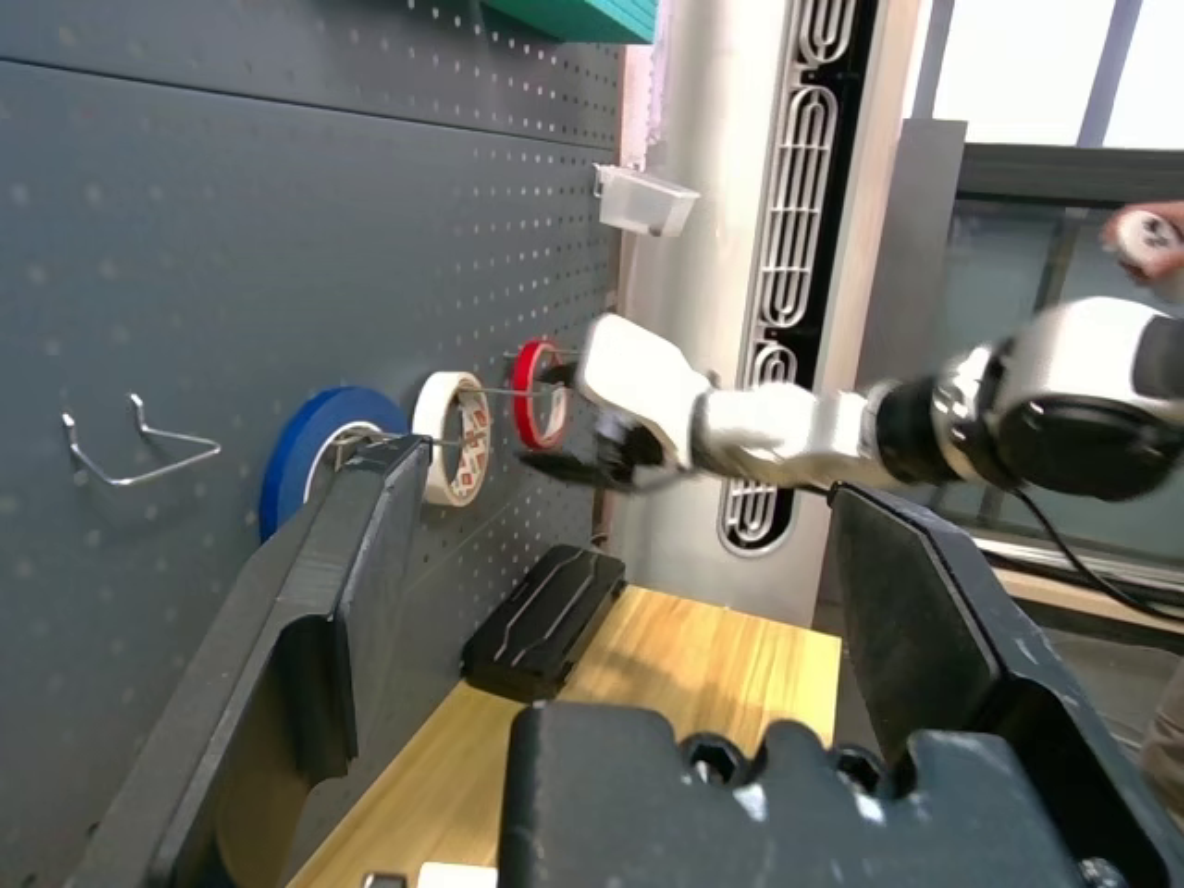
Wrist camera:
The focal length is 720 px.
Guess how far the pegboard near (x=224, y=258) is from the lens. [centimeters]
About 30.9cm from the camera.
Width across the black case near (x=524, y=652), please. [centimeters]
Approximately 7.8cm.
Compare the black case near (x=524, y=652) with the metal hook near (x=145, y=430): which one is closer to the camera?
The nearer one is the metal hook.
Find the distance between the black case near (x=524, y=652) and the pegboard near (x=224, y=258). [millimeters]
My estimate is 382mm.
